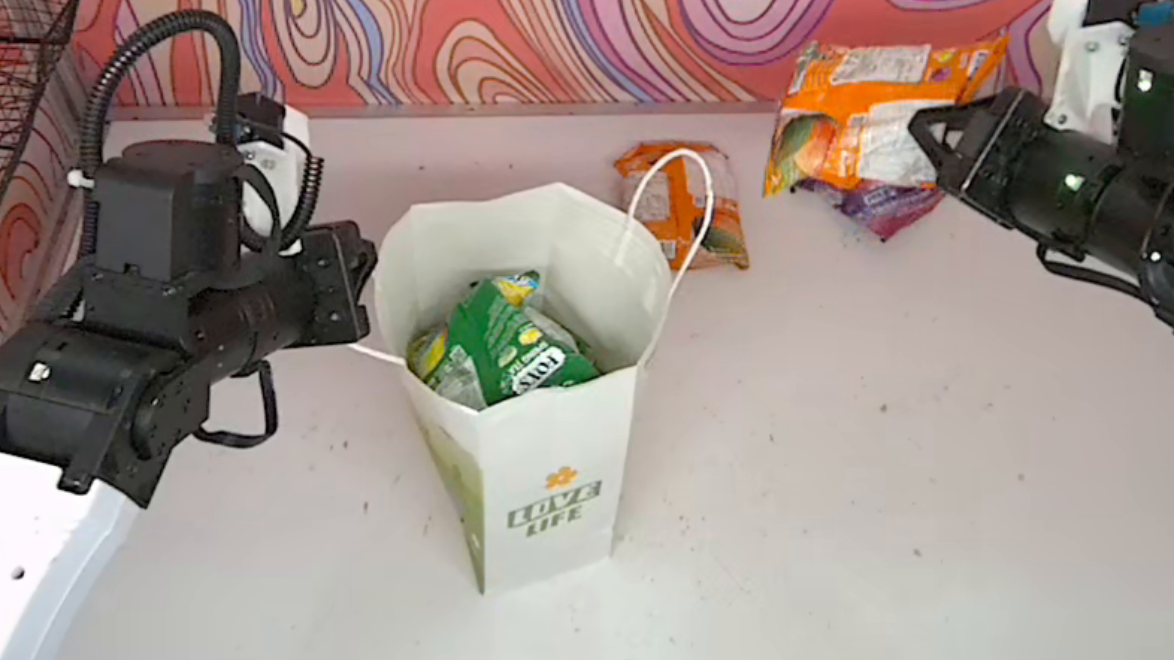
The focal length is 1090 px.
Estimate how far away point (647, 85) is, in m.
1.271
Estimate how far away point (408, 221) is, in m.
0.803
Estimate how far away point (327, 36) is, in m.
1.205
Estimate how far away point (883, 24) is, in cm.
118.2
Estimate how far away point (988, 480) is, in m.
0.956
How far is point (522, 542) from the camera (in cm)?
81.0
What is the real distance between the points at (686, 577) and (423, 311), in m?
0.307
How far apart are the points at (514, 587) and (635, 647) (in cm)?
10.7
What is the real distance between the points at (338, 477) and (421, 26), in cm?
49.9
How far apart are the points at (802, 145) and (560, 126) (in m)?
0.573
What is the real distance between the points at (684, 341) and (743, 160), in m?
0.239
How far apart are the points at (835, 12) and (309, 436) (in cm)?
70.4
